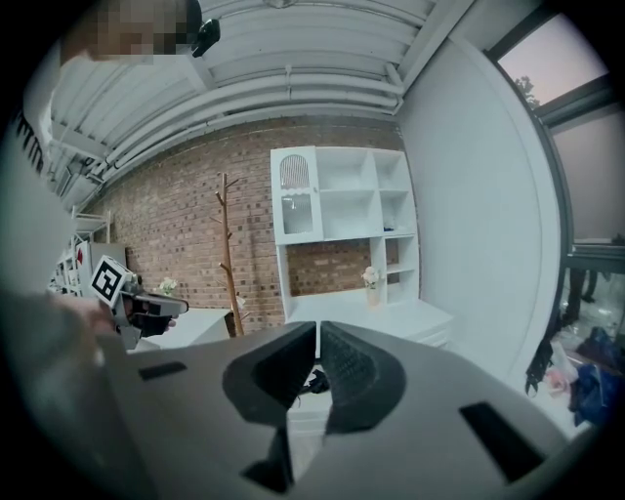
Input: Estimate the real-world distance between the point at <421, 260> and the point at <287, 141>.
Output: 1740mm
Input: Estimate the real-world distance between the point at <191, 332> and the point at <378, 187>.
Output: 1623mm
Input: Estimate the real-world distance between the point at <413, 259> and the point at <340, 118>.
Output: 1504mm
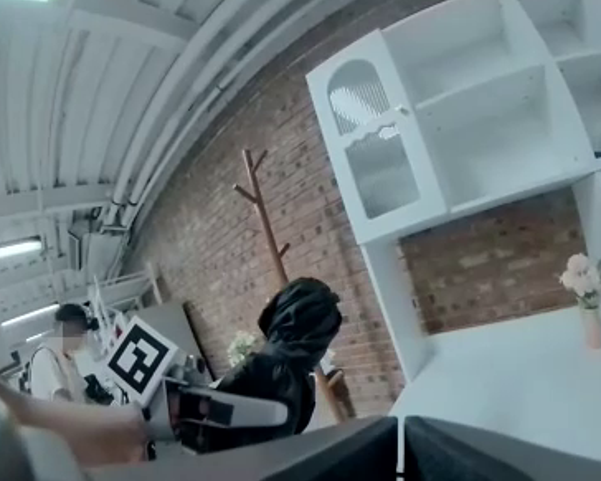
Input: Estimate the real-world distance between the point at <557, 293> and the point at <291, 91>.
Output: 1599mm
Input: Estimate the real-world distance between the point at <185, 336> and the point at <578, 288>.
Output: 2811mm
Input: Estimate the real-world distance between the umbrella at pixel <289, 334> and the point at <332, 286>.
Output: 1021mm
